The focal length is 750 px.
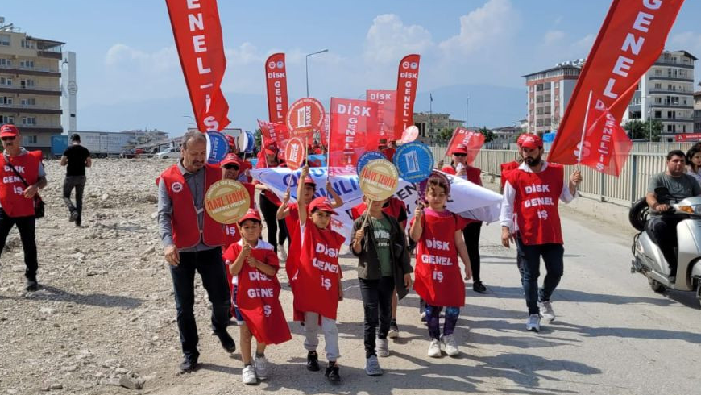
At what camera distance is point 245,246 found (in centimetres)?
562

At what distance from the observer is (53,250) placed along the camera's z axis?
40.9 feet

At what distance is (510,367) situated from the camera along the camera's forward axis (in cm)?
608

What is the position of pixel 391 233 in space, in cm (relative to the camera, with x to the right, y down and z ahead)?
(33, 29, 611)

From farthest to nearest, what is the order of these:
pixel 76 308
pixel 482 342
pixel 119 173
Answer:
pixel 119 173
pixel 76 308
pixel 482 342

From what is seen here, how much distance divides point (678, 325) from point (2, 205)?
24.3 ft

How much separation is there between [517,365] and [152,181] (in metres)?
28.2

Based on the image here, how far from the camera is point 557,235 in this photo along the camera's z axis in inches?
287

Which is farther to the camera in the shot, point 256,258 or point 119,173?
point 119,173

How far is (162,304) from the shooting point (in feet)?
28.7

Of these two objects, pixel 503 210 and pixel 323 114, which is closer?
pixel 503 210

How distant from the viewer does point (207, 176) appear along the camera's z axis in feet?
19.8

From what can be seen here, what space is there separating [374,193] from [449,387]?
5.10ft

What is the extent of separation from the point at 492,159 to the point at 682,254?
24.8 meters

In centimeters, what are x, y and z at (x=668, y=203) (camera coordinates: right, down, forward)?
(350, 6, 852)

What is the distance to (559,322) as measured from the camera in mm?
7571

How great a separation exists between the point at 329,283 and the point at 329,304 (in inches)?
6.3

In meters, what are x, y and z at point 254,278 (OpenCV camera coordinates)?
(-0.73, 0.61, 5.71)

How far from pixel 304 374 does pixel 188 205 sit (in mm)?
1608

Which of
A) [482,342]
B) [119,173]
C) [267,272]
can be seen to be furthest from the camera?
[119,173]

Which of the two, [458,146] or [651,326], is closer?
[651,326]

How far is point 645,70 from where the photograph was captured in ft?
25.9

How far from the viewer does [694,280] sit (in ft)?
26.5
